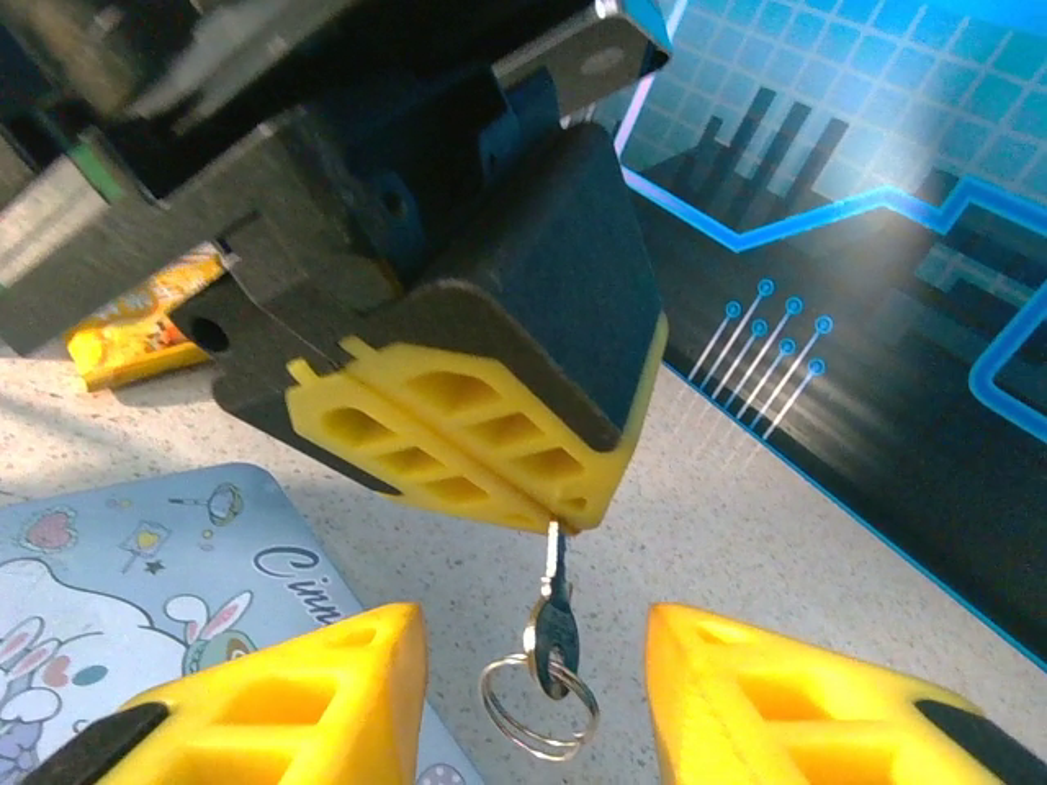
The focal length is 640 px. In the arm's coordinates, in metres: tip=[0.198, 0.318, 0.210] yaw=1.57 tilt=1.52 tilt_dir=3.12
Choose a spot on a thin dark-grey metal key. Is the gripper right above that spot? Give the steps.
Thin dark-grey metal key: pixel (557, 609)
Going straight down, the gripper lands: below the image
Offset right in the image ≈ 0.007 m
Offset up in the image ≈ 0.014 m
Image right, in the arm's axes = (cos(yaw), sin(yaw)) = (cos(1.57), sin(1.57)) = (0.001, 1.000)
Image up, in the arm's axes = (-sin(yaw), cos(yaw)) = (-1.000, 0.001)
Move = offset right * image right + offset up * image up = 0.007 * (0.001, 1.000) + 0.014 * (-1.000, 0.001) = (-0.014, 0.007) m
Goal = tip + move = (0.198, 0.318) + (-0.014, 0.007) = (0.184, 0.325) m
Length of the move = sqrt((-0.014)^2 + 0.007^2) = 0.016 m
Lined up (within 0.02 m)? 0.016 < 0.02, so yes
